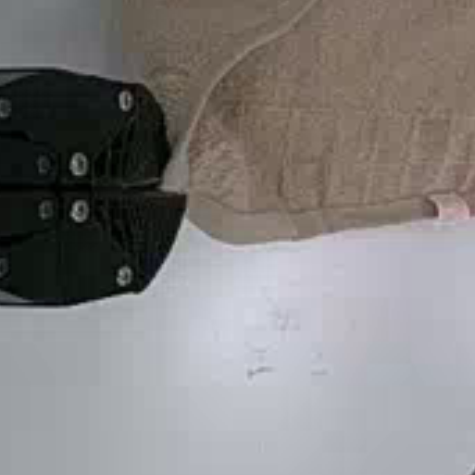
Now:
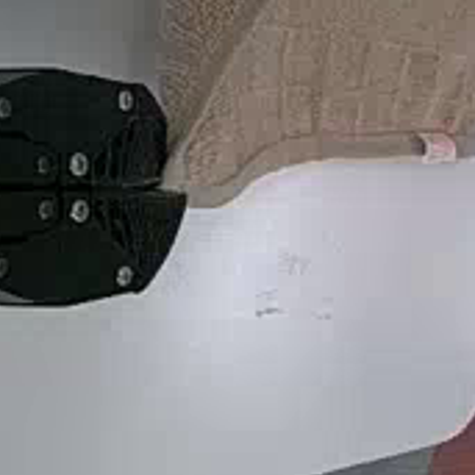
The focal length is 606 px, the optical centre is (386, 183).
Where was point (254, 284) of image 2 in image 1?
[248, 344]
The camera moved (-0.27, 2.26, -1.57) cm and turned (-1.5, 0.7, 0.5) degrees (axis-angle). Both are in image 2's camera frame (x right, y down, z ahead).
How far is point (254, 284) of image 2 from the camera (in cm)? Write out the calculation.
Same point in image 1: (248, 344)
Lens distortion: small
With the camera's turn undone = (248, 344) rotated by (1.5, -0.7, -0.5) degrees = (242, 329)
Shift in y = 329 - 284 = 45 px
Pixels from centre = 329 - 183 = 146 px
Depth = (focal length * move down - pixels from centre * move ahead) / shift = (606 * 2.26 - 146 * (-1.57)) / 45 = (1369.56 - (-229.22)) / 45 = 1598.78 / 45 = 35.5 cm
